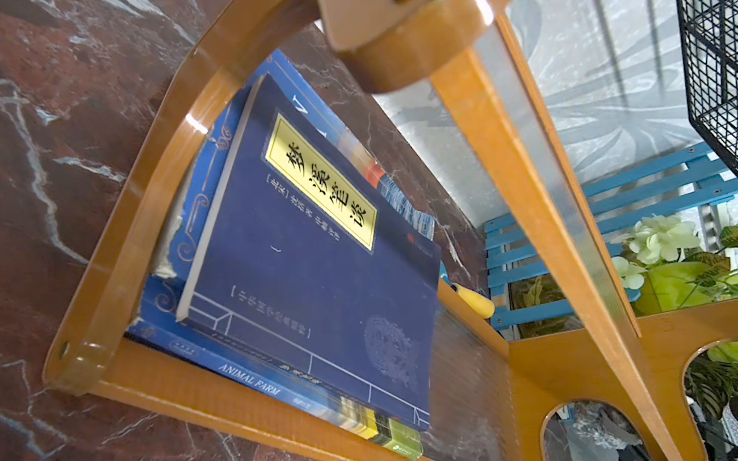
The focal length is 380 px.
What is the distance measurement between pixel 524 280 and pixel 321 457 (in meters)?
0.500

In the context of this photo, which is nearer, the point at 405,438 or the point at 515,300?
the point at 405,438

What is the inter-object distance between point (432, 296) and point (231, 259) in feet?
0.580

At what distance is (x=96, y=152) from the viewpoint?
0.549 feet

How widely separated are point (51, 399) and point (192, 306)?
6.1 centimetres

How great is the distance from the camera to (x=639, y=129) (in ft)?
1.920

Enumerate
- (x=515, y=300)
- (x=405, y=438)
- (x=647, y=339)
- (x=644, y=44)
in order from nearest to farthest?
(x=405, y=438) → (x=647, y=339) → (x=644, y=44) → (x=515, y=300)

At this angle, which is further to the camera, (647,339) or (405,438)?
(647,339)

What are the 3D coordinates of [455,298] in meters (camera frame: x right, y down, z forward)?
(0.089, 0.070, 0.425)

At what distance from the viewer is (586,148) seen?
1.988 ft

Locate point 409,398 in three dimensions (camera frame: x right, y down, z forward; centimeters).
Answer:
(2.4, 10.0, 23.7)

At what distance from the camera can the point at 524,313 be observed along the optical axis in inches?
21.86

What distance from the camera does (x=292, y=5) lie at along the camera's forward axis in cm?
10.1

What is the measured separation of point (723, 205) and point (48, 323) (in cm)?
68.3

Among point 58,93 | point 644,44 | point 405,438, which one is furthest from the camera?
point 644,44

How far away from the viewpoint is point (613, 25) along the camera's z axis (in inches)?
18.85

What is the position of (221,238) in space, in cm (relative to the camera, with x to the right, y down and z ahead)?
(-6.2, 0.3, 15.2)

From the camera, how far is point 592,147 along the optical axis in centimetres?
60.6

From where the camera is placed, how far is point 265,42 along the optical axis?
113 millimetres

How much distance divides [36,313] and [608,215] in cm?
67.3

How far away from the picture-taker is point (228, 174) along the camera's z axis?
16.5 centimetres

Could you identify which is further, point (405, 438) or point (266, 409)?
point (405, 438)

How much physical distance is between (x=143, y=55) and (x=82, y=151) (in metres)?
0.077
